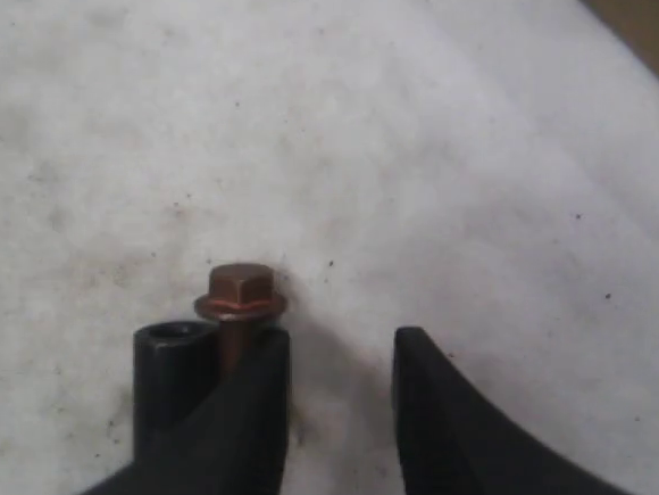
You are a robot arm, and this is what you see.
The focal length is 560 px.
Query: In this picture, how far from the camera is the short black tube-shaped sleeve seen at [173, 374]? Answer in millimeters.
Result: Approximately 123 millimeters
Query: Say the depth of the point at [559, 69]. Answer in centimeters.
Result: Approximately 13.3 centimeters
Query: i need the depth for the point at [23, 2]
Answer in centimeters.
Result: Approximately 13.0 centimeters
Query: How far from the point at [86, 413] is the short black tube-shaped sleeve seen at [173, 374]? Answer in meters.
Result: Approximately 0.032 meters
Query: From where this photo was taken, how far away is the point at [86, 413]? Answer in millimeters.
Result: Approximately 139 millimeters
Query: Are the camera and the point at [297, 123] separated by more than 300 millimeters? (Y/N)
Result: N
